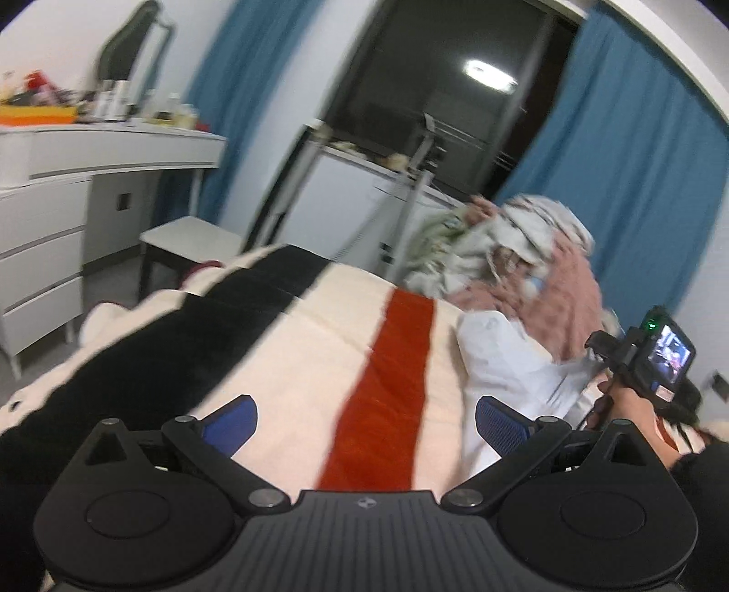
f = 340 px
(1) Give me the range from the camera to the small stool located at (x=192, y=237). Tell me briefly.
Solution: Looks like 113.5 centimeters.
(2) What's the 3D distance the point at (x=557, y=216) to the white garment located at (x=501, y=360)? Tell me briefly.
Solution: It's about 110.3 centimeters.
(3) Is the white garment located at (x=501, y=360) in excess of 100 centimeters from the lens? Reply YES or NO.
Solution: NO
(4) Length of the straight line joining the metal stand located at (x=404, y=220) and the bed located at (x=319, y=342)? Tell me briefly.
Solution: Roughly 112.7 centimeters in a straight line.
